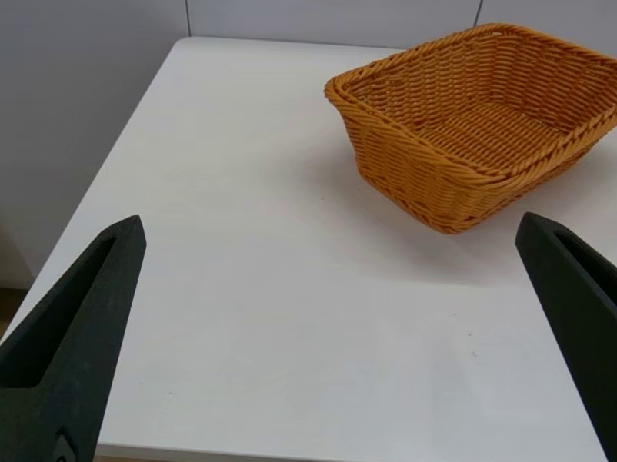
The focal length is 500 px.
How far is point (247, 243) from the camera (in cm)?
41.1
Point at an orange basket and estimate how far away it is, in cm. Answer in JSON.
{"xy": [477, 111], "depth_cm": 57.5}
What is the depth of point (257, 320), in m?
0.356
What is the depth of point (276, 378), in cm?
32.4
